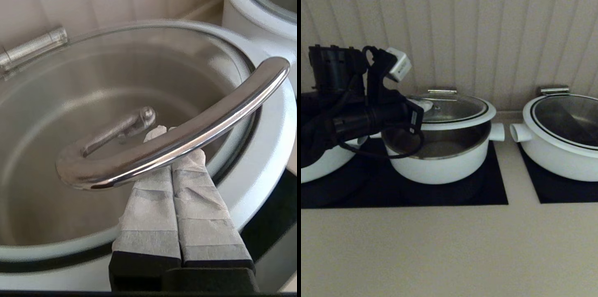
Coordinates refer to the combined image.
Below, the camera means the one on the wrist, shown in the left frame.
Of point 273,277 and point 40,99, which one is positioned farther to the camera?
point 40,99

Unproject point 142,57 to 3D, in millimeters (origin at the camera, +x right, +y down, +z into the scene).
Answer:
(-8, -128, 375)

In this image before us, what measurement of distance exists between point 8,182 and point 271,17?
1.335 feet

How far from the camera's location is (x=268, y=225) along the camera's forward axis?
329 mm

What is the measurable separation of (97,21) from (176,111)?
0.219 m

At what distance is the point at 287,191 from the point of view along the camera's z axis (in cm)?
35.2

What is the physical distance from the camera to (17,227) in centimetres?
30.8

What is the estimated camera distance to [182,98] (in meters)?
0.368

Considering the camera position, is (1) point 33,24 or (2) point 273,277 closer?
(2) point 273,277

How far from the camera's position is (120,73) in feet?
1.308

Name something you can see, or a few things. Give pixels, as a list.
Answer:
- steel handle (177, 136)

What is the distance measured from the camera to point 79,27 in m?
0.441

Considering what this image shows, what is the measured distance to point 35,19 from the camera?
1.306 feet

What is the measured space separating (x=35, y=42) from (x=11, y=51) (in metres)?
0.036

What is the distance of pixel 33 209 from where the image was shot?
1.097 ft

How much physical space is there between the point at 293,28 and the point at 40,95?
1.152ft

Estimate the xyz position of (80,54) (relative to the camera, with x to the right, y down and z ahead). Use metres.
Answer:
(-0.098, -0.136, 0.385)
